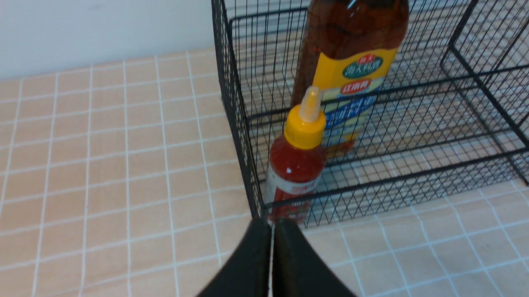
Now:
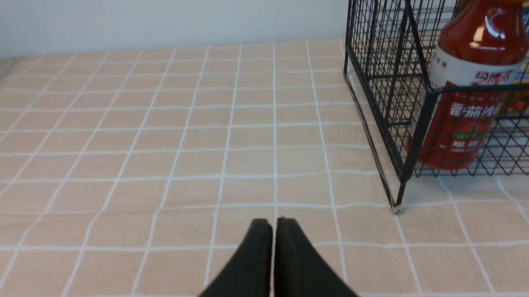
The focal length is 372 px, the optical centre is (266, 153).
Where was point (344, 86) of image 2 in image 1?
[223, 114]
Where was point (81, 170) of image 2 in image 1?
[2, 254]
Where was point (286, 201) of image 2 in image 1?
[183, 259]
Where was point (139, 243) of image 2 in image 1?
out of view
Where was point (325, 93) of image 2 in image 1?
[208, 125]
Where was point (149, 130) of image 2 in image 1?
[53, 195]
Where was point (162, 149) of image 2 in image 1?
[70, 217]
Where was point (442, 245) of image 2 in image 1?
hidden
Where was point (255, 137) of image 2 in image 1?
[151, 190]
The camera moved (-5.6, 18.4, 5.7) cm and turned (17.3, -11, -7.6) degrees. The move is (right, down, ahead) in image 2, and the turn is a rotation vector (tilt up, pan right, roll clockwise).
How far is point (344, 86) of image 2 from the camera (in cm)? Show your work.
In image 1: (223, 114)
Lens distortion: small
Without the rotation = (223, 114) rotated by (-17.3, 11, 7.6) degrees = (293, 227)
Shift in y = 227 - 86 = 141 px
Pixels from centre = 227 - 153 = 74 px
Depth = (focal length * move down - pixels from centre * move ahead) / shift = (372 * 18.4 - 74 * 5.7) / 141 = (6844.8 - 421.8) / 141 = 6423 / 141 = 45.6 cm
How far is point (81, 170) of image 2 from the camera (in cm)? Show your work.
In image 1: (2, 254)
Lens distortion: small
Without the rotation = (2, 254) rotated by (-17.3, 11, 7.6) degrees = (57, 335)
Shift in y = 335 - 170 = 165 px
Pixels from centre = 335 - 153 = 182 px
Depth = (focal length * move down - pixels from centre * move ahead) / shift = (372 * 18.4 - 182 * 5.7) / 165 = (6844.8 - 1037.4) / 165 = 5807.4 / 165 = 35.2 cm
